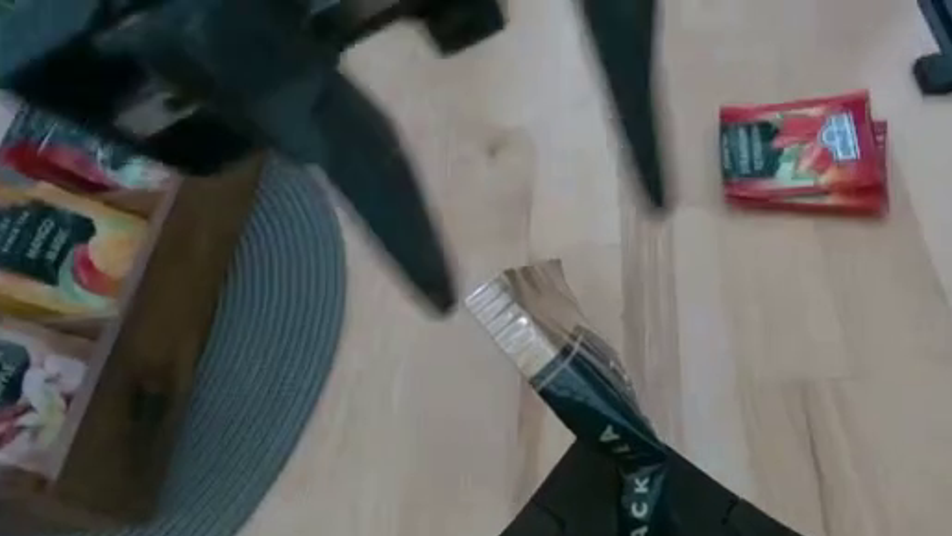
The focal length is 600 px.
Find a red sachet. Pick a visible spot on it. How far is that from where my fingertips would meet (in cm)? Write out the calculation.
Where the fingertips would meet: at (607, 443), depth ~ 11.0 cm
Red sachet: at (805, 152), depth ~ 29.7 cm
Ahead = object depth - fingertip depth = 29.7 - 11.0 = 18.7 cm
Right of the fingertips ~ 11.6 cm
Down from the fingertips ~ -11.2 cm
Distance = sqrt(ahead**2 + right**2 + down**2) = sqrt(18.7**2 + 11.6**2 + (-11.2)**2) = 24.7 cm
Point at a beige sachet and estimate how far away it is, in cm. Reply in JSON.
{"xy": [575, 377], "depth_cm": 8.1}
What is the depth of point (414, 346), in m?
0.287
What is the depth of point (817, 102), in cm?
31.2
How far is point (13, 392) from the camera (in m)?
0.246
